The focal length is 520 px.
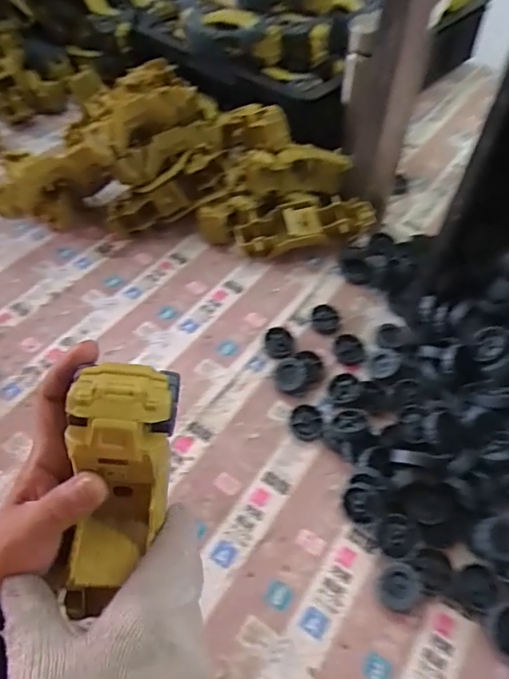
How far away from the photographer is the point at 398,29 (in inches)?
21.60

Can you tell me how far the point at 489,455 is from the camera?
496 millimetres

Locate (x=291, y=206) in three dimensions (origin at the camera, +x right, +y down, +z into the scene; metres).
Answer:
(0.049, -0.174, 0.680)

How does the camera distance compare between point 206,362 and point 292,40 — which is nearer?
point 206,362

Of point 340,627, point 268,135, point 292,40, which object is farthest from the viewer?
point 292,40

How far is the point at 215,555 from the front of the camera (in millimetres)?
467

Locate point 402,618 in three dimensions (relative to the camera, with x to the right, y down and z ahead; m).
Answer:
(0.126, 0.237, 0.440)

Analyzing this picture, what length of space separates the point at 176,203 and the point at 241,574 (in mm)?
485

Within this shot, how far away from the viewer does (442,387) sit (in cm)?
55.5

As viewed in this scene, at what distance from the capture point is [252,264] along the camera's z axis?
71.0 centimetres

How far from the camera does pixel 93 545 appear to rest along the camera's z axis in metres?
0.317

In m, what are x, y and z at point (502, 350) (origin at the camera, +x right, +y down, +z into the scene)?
(0.255, 0.011, 0.530)

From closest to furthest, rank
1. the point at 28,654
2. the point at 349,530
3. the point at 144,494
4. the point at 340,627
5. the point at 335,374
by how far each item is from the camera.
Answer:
the point at 28,654, the point at 144,494, the point at 340,627, the point at 349,530, the point at 335,374

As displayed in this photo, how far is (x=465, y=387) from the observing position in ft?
1.791

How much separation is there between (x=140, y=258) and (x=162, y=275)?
0.048 m

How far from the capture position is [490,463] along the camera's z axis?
49.2cm

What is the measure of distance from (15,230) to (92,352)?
538mm

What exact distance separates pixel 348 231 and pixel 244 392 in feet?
0.867

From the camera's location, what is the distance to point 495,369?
52.9cm

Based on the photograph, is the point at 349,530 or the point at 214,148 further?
the point at 214,148

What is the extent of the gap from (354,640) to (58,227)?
635 millimetres

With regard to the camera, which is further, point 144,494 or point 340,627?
point 340,627

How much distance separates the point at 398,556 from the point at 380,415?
0.494ft
